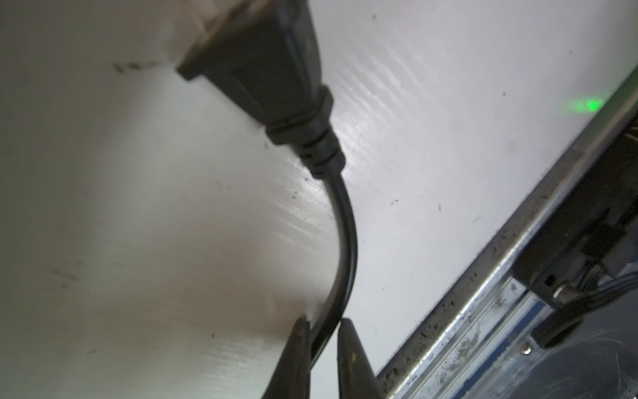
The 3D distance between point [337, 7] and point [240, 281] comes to 3 inches.
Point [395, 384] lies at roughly 5 inches from the camera.
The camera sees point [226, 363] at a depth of 4 inches.
